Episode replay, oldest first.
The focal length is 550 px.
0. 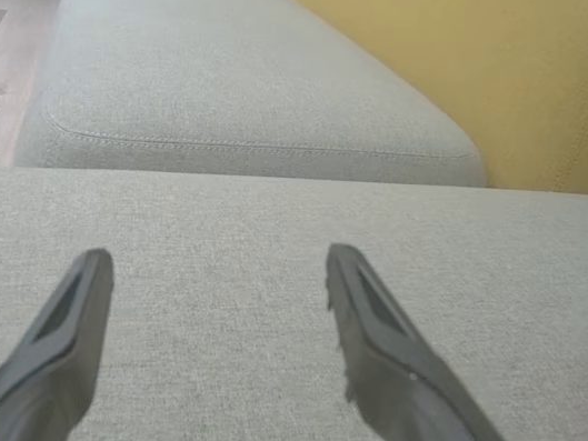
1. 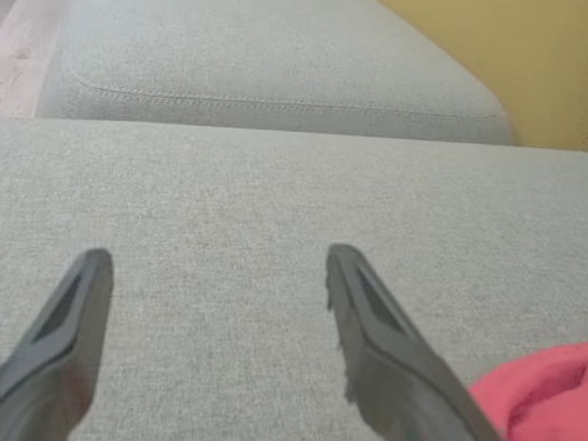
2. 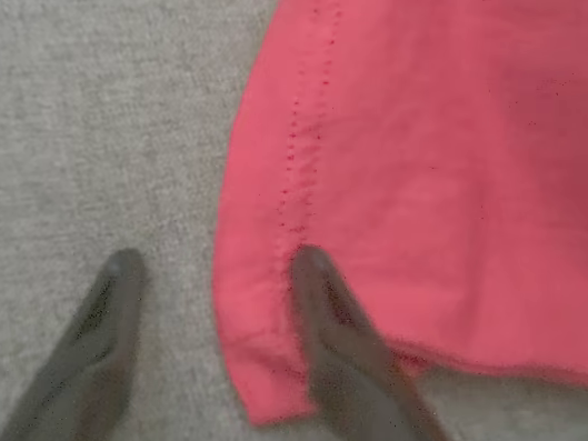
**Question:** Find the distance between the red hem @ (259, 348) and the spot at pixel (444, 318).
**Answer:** About 3.7 cm

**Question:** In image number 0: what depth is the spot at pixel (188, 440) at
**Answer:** About 21.2 cm

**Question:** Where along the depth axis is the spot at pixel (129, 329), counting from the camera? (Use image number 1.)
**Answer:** About 22.3 cm

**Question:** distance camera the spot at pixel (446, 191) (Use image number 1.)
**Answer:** About 38.1 cm

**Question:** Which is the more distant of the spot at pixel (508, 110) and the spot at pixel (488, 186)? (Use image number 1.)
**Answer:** The spot at pixel (508, 110)

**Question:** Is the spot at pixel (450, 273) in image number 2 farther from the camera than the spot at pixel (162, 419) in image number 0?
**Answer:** No

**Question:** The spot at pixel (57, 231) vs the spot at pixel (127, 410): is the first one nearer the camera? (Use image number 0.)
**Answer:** No

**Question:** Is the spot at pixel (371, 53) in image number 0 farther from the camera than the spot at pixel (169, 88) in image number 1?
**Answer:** Yes

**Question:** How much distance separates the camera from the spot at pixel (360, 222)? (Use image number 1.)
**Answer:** About 32.3 cm

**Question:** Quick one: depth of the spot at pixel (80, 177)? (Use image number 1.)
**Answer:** About 31.3 cm

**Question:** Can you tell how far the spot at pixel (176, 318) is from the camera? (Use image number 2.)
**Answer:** About 9.4 cm

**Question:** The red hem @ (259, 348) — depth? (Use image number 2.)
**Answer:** About 9.5 cm

